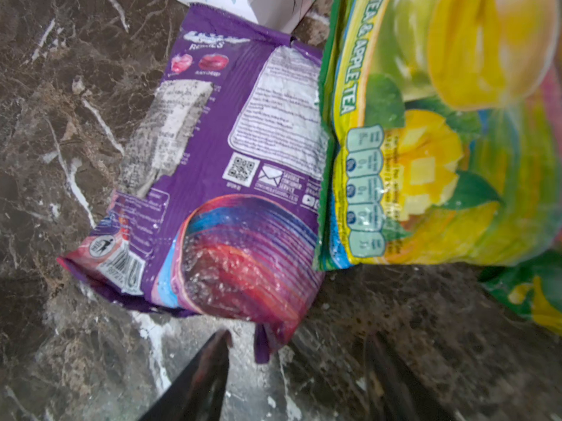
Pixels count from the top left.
> Checking: how far is the surface at 233,380 from my camera right now, in inches?
Somewhere near 4.7 inches.
> How far does the purple pouch at 221,182 sit from the yellow-green pouch at 433,146, in inches?
~3.0 inches
> Judging from the image, how far is the surface at 517,247 from the surface at 390,275, in inches?
I'd say 2.0 inches.
